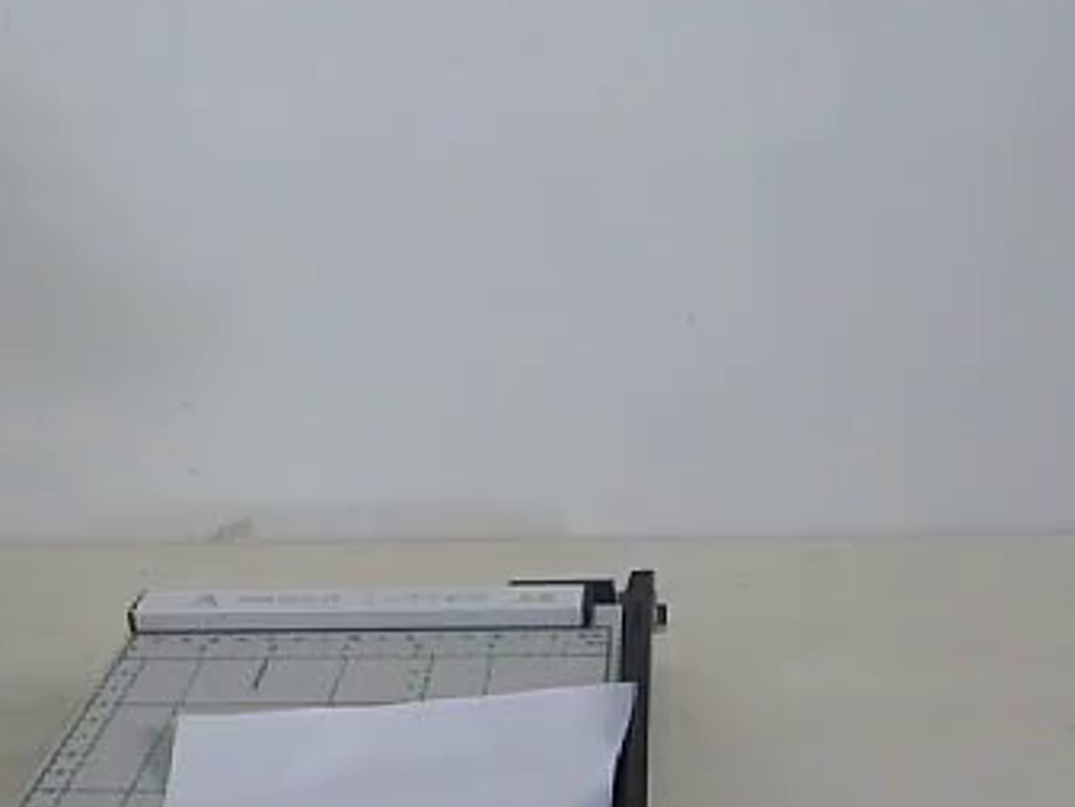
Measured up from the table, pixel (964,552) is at 0.0 cm.
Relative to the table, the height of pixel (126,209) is 15.4 cm.
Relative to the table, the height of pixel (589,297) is 11.1 cm.
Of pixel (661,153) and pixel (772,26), pixel (772,26) is higher.
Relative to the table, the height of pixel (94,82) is 20.6 cm.
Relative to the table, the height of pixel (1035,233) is 13.2 cm.
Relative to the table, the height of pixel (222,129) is 18.5 cm.
